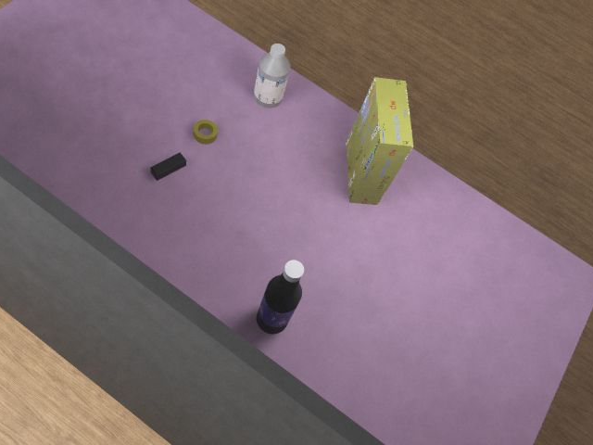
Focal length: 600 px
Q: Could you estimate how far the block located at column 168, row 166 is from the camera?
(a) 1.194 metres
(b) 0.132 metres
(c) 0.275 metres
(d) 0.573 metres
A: (a) 1.194 metres
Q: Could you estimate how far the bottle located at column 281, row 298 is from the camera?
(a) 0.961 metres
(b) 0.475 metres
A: (a) 0.961 metres
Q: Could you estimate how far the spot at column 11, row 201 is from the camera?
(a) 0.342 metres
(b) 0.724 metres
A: (b) 0.724 metres
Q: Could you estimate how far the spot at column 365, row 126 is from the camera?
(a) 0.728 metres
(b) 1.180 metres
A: (b) 1.180 metres
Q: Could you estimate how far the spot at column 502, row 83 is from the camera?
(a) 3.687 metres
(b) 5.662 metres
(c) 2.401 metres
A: (c) 2.401 metres
